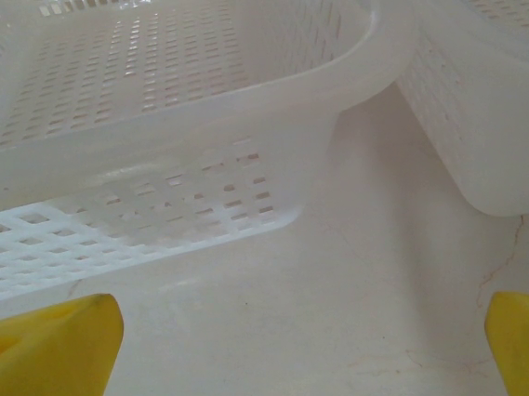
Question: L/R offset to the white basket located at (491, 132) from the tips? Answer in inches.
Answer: 2.5in to the right.

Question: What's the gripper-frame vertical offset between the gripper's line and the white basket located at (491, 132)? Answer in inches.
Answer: 1.3in up.

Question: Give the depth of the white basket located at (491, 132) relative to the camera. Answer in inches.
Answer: 4.7in.

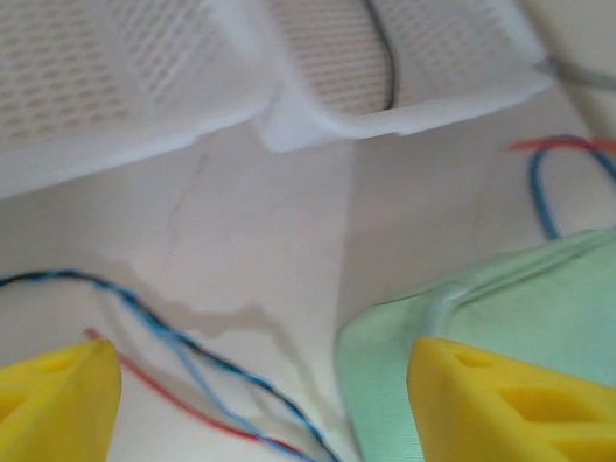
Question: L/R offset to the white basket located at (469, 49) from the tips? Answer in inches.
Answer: 7.3in to the right.

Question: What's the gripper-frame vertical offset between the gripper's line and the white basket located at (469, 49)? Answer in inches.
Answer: 0.4in up.

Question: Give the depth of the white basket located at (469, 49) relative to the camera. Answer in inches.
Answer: 15.9in.

